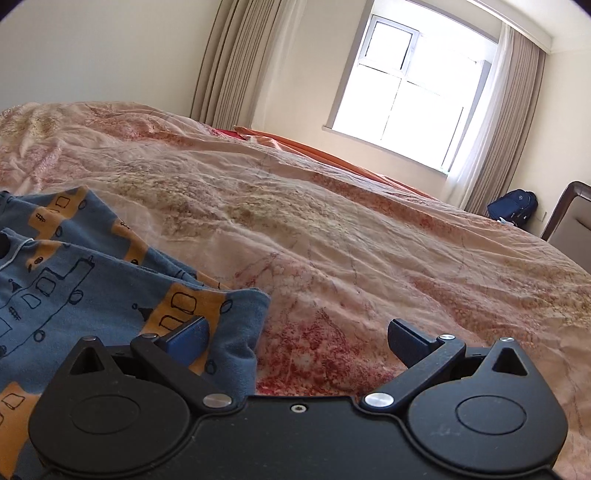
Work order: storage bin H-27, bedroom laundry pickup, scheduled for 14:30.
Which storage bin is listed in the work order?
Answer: H-27
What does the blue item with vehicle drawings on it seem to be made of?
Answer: Soft fabric
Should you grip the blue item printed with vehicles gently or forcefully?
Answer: Gently
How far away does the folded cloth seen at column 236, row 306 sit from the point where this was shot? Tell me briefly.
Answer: Estimated at 0.145 m.
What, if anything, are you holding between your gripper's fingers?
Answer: Nothing; they are open
